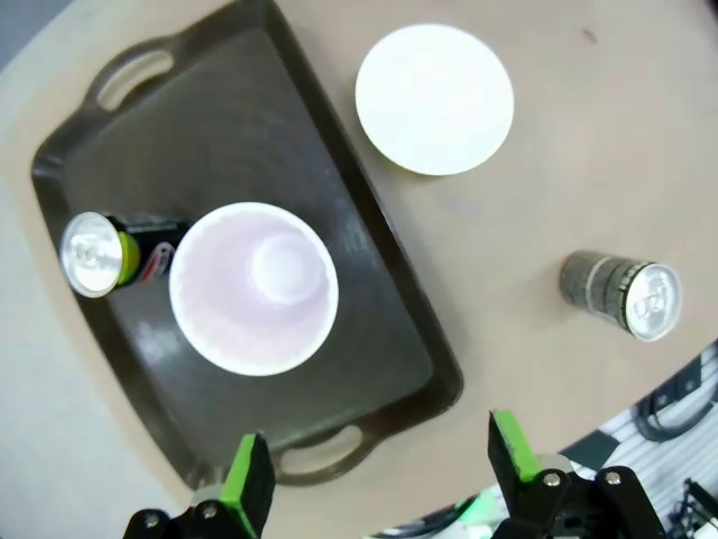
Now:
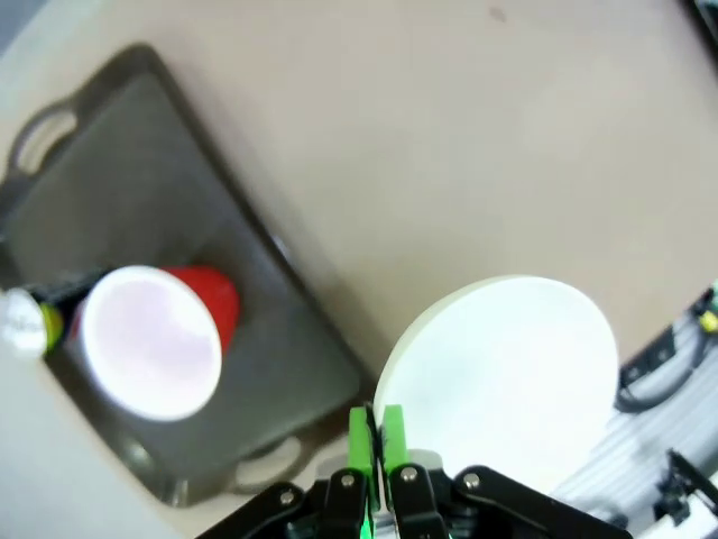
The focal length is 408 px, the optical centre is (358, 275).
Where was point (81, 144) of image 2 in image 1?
[172, 88]
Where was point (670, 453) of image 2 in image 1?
[687, 482]
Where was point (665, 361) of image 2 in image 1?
[691, 391]
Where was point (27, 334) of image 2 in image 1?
[93, 266]
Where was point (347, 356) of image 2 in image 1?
[427, 342]
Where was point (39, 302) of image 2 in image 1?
[118, 231]
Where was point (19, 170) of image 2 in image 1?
[97, 104]
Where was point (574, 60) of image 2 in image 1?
[652, 90]
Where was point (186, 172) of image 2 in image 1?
[289, 132]
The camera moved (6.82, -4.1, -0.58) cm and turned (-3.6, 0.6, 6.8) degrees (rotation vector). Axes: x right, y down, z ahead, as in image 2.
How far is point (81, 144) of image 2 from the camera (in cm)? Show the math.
Same point in image 1: (172, 88)
Lens distortion: too large to triangulate
Depth ≈ 29.8 cm
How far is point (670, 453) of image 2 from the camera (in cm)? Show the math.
Same point in image 1: (687, 482)
Lens distortion: too large to triangulate
Depth ≈ 46.2 cm
